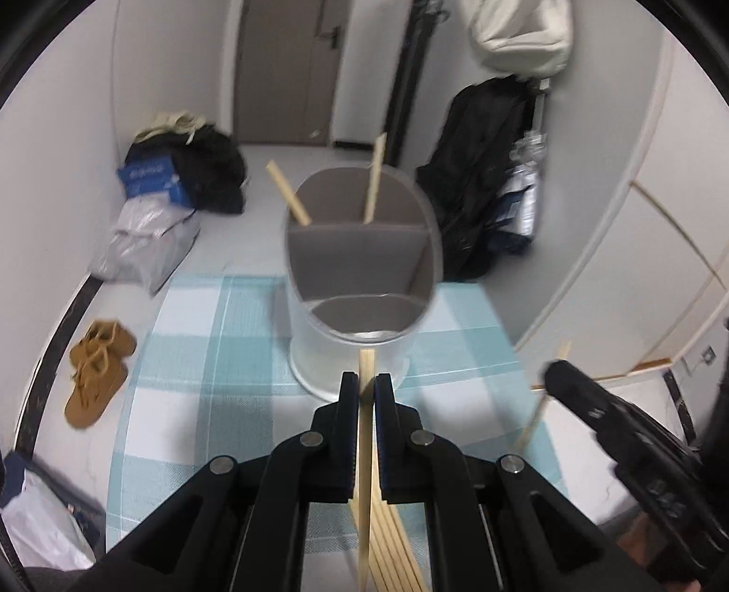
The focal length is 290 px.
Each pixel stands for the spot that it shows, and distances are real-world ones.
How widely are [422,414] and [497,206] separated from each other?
0.346 metres

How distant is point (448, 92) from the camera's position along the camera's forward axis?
0.755 metres

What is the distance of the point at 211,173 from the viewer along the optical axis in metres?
1.012

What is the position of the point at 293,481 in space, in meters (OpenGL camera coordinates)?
(-0.017, -0.044, -0.057)

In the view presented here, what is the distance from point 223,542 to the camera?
0.040 m

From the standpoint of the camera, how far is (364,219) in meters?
0.234

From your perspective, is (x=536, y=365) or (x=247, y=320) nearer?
(x=247, y=320)

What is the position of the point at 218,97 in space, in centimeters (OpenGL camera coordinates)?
(-113.0, 157.1, -164.9)

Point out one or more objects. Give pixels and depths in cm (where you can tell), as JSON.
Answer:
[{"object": "blue-and-white checked cloth", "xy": [200, 367], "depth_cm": 25.4}, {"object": "dark coat", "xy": [482, 156], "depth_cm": 40.8}, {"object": "grey utensil holder", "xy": [359, 292]}, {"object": "grey plastic bag", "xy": [144, 245], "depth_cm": 80.2}, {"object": "brown door", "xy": [289, 62]}, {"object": "cream garment", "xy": [519, 34]}]

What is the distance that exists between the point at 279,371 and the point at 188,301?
0.504ft

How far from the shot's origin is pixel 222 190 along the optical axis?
1092 mm

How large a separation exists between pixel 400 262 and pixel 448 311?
6.82 inches

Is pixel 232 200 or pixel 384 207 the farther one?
pixel 232 200

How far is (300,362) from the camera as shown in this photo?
0.245 meters

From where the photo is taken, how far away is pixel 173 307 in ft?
0.984

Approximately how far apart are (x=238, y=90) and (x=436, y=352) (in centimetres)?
251.4

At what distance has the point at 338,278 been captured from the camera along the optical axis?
0.230 m

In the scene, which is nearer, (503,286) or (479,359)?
(479,359)
